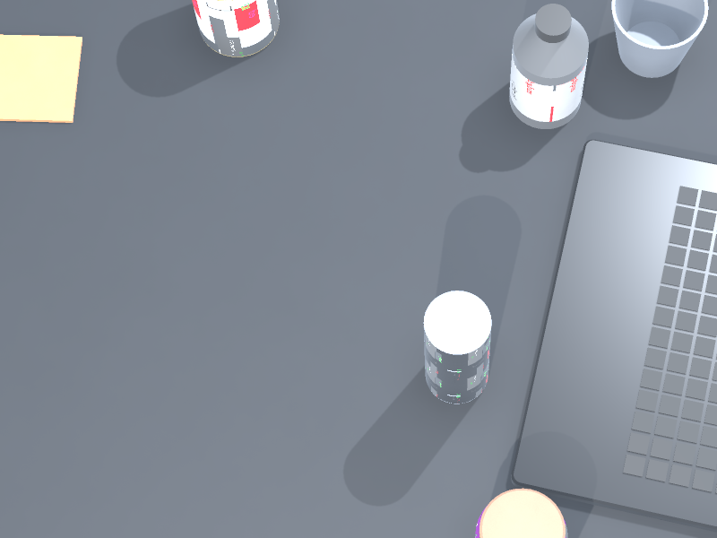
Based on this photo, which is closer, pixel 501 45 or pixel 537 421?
pixel 537 421

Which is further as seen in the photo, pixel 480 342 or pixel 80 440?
pixel 80 440

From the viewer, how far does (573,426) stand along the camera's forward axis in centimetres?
158.2

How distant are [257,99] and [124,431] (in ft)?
1.07

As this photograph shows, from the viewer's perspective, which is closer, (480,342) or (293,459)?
(480,342)

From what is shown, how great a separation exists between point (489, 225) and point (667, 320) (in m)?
0.17

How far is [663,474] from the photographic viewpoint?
1.56m

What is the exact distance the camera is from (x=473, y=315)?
149.2cm

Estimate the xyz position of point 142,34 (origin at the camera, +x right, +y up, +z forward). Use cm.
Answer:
(-19.7, 21.4, 175.0)

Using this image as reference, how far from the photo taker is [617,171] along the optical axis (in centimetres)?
166.6

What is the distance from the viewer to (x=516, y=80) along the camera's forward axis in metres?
1.65

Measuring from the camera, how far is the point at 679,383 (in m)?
1.59

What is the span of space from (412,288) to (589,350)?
161 millimetres

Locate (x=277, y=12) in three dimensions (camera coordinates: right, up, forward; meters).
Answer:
(-0.073, 0.231, 1.724)

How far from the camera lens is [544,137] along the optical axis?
1.69 meters

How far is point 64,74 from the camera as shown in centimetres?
173.3

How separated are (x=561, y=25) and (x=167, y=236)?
38.9 centimetres
